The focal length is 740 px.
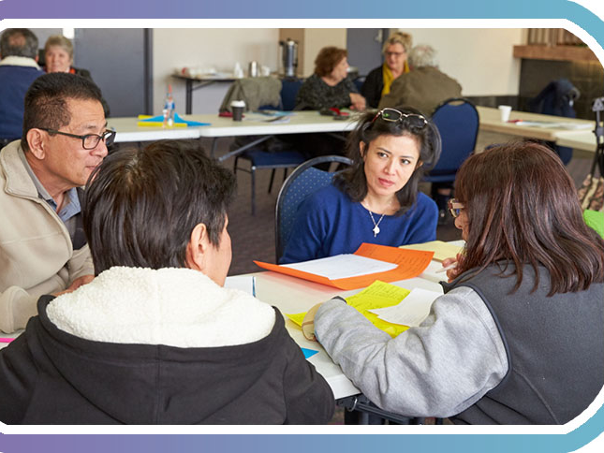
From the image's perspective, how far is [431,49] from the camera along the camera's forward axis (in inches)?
214

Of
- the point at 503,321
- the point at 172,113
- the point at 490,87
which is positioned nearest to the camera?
the point at 503,321

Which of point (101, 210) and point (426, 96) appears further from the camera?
point (426, 96)

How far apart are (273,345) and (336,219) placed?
1376 mm

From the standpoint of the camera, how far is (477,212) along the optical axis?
1346 mm

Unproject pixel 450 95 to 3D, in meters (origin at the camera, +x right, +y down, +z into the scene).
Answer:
(1.01, -0.89, 5.06)

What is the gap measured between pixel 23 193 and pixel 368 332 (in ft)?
2.87

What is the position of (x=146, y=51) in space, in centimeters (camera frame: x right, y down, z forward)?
(-185, -209, 876)

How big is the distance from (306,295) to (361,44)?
7.54 meters

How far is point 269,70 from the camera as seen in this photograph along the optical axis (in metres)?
8.37

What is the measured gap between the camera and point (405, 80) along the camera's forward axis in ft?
16.7

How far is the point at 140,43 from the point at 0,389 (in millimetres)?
8144

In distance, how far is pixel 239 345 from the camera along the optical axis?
101 cm

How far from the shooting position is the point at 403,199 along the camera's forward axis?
2461mm

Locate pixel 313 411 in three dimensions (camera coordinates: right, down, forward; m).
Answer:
(0.02, 0.29, 1.17)

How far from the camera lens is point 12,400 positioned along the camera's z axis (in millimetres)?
1069

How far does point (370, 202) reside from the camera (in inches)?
96.1

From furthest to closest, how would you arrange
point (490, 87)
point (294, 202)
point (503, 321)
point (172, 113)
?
point (490, 87)
point (172, 113)
point (294, 202)
point (503, 321)

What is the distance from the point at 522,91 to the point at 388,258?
311 inches

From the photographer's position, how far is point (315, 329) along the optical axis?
151cm

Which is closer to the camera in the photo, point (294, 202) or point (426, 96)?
point (294, 202)

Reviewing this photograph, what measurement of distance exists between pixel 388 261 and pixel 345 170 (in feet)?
1.59

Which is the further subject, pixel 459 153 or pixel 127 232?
pixel 459 153
